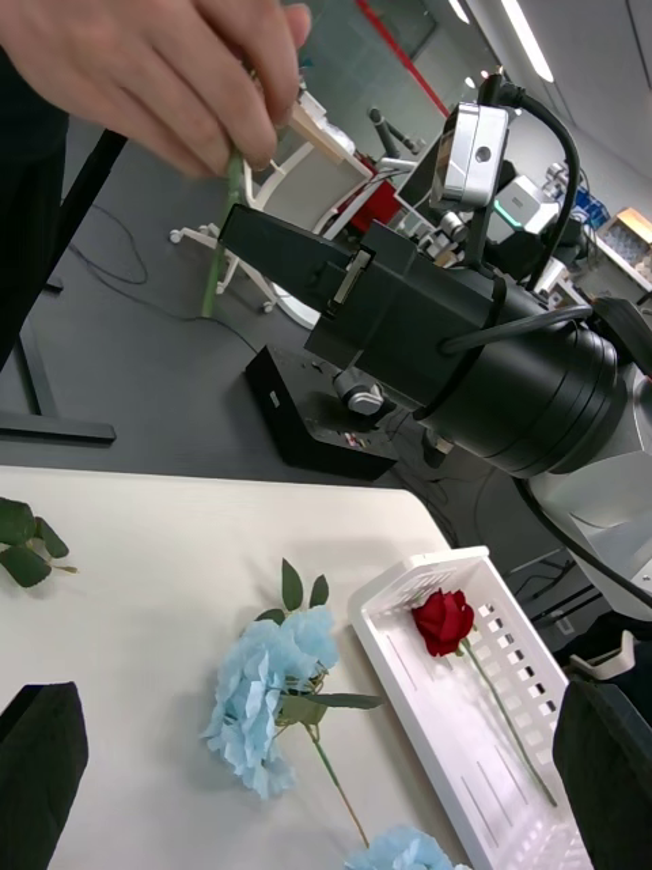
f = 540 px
(1) The red rose at 442,623 width? Don't use digits.
Solution: Seventy-eight millimetres.
(2) Which of the blue flower at 397,847 or the stem at 535,775 is the shorter distance from the camera?
Solution: The blue flower.
